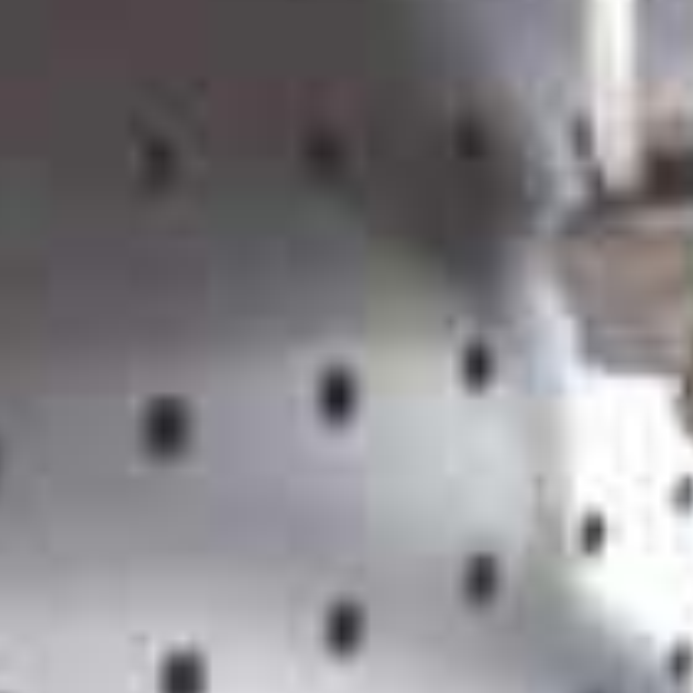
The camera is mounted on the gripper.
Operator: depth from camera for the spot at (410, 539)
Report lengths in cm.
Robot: 14.6
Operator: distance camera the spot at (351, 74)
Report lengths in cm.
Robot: 13.5
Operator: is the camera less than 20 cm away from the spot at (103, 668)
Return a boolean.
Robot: True
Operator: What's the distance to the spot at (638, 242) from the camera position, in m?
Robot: 0.118
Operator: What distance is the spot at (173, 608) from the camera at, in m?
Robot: 0.126
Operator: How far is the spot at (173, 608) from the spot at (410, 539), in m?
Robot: 0.036
